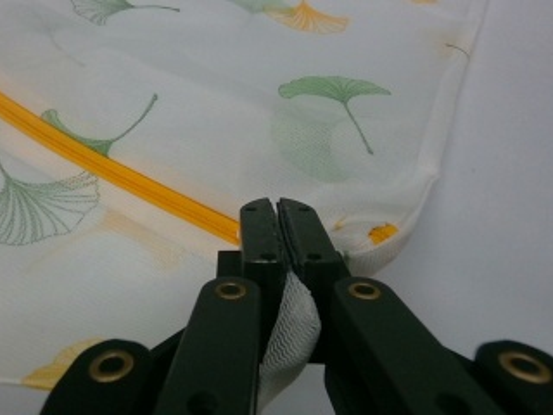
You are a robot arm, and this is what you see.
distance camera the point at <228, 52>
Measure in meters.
Somewhere near 0.203 m.
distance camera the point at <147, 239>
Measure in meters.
Somewhere near 0.127 m.
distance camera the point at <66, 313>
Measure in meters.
Somewhere near 0.102 m.
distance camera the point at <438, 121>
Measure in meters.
Somewhere near 0.202 m.
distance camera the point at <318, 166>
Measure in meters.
Somewhere near 0.168 m.
